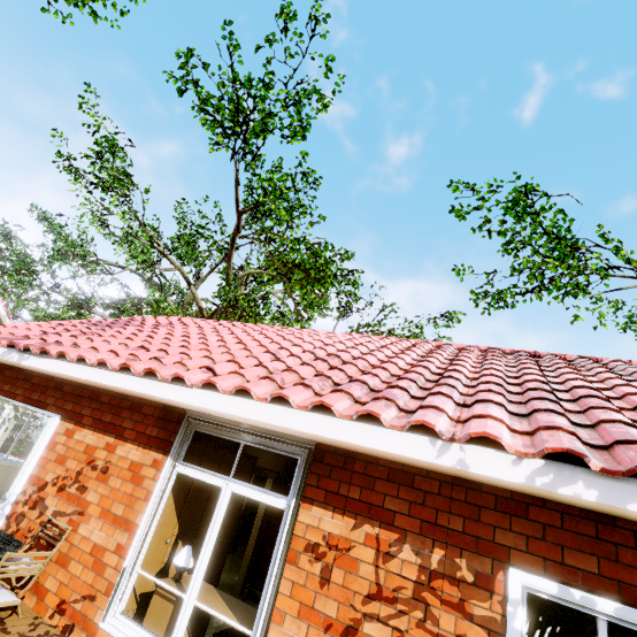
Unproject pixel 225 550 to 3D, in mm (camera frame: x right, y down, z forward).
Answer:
(-1538, 3829, 6232)

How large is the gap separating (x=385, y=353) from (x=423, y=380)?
189 cm

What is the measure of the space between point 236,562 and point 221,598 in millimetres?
5915

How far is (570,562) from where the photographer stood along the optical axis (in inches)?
122

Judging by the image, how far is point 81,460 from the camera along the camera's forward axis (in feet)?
18.0

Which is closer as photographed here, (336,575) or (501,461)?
(501,461)

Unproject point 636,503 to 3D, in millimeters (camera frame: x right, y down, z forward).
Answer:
(2223, 1289, 2661)

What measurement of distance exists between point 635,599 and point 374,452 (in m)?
2.16

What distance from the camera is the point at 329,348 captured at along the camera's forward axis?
721cm

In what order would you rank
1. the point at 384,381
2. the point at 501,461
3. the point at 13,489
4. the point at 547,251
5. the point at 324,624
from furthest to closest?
the point at 547,251
the point at 13,489
the point at 384,381
the point at 324,624
the point at 501,461

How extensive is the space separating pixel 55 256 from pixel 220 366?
30.5 metres

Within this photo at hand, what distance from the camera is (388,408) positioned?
372 cm

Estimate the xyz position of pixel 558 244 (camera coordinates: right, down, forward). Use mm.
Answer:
(6208, -1927, 9551)

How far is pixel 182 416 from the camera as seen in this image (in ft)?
17.0

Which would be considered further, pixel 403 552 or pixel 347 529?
pixel 347 529

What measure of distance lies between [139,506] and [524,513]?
4.40 meters

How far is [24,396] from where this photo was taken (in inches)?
263

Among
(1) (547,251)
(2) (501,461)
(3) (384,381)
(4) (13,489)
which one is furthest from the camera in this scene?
(1) (547,251)

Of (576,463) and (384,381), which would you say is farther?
(384,381)

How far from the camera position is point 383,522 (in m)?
3.72

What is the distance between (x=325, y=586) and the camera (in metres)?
3.64

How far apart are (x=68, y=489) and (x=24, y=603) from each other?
1.28 m

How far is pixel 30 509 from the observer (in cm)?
539
